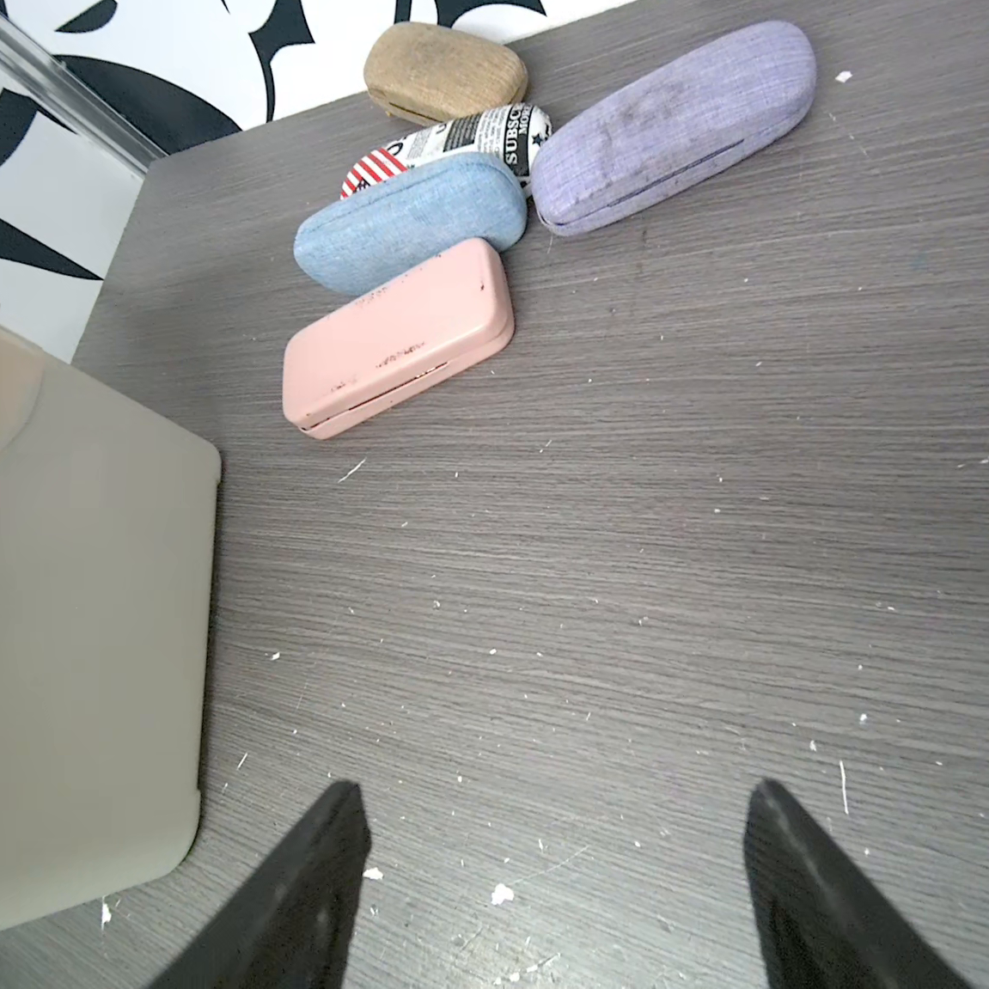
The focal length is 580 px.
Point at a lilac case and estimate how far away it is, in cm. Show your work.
Location: (693, 117)
Edges: (647, 75), (701, 180)
Size in the image = √((701 − 647)² + (180 − 75)²) = 118 px
Actual size ≈ 6.1 cm
Distance from the camera = focal length × actual size ÷ size in the image = 580 × 6.1 ÷ 118 = 30.0 cm
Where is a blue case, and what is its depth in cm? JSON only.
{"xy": [373, 235], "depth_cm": 36.1}
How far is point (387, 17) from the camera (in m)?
0.489
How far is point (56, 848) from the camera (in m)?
0.269
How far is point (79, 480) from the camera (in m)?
0.325
